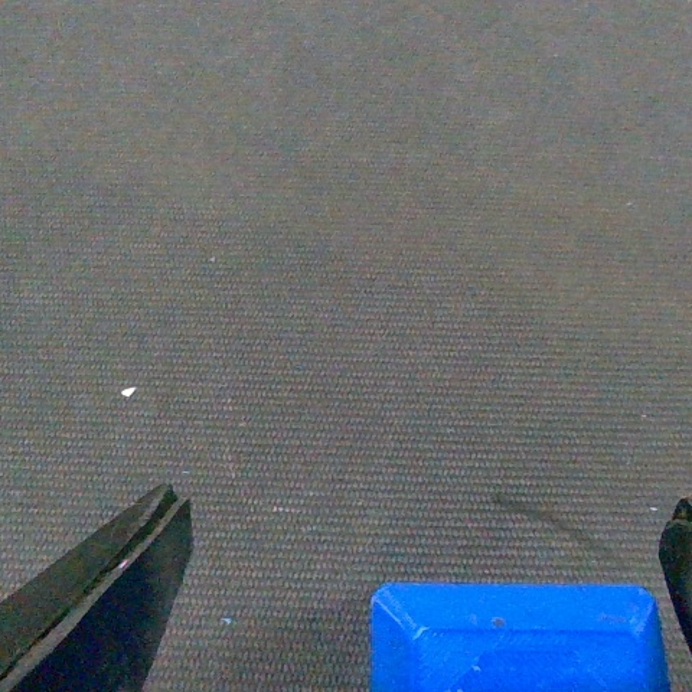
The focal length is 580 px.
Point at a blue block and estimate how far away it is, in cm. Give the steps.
Position in the image: (444, 637)
Opposite edges: (372, 637), (661, 637)
Span in pixels = 661 - 372 = 289 px
Actual span ~ 4.5 cm
Distance = focal length * actual span / span in pixels = 580 * 4.5 / 289 = 9.0 cm
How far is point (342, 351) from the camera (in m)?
0.177
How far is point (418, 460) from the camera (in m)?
0.163
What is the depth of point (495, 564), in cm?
15.2
